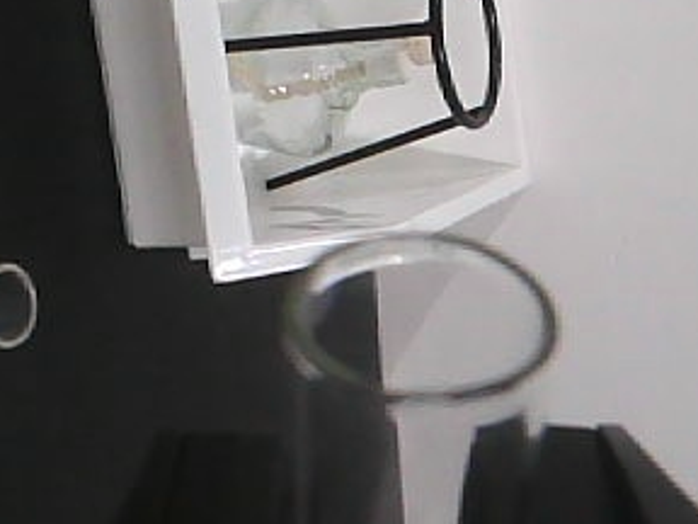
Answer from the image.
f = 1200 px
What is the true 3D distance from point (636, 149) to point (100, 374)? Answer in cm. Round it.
approximately 30 cm
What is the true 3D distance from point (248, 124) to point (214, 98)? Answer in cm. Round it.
approximately 9 cm
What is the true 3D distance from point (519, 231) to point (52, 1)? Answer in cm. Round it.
approximately 29 cm
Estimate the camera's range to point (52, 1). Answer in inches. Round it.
approximately 19 in
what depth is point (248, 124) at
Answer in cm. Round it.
approximately 55 cm
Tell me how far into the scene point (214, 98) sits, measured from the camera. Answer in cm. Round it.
approximately 46 cm
